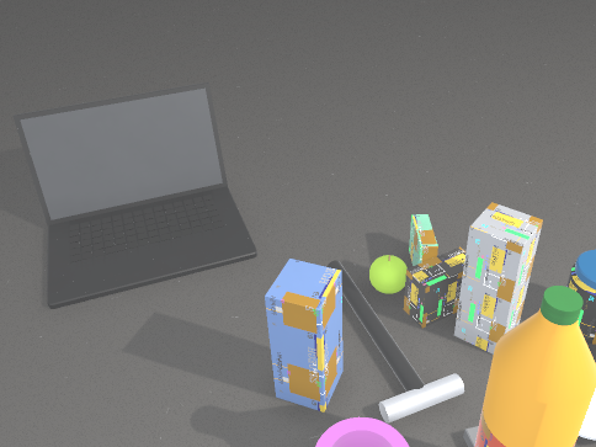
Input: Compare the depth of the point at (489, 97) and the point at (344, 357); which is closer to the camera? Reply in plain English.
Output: Comparing the point at (489, 97) with the point at (344, 357), the nearer to the camera is the point at (344, 357).
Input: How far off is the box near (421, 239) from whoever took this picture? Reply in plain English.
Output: The camera is separated from the box near (421, 239) by 91.8 centimeters.
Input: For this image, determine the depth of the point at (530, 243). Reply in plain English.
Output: From the lens, the point at (530, 243) is about 72.9 centimeters away.
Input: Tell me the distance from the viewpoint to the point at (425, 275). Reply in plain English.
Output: Along the camera's viewing axis, the point at (425, 275) is 84.4 centimeters out.
